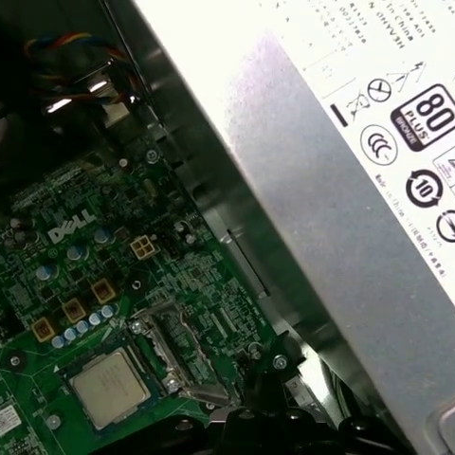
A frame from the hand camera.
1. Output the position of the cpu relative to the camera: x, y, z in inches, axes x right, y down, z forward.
(-2.6, 3.2, 7.6)
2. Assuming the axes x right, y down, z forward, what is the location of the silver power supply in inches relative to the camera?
(1.0, -0.5, 2.6)
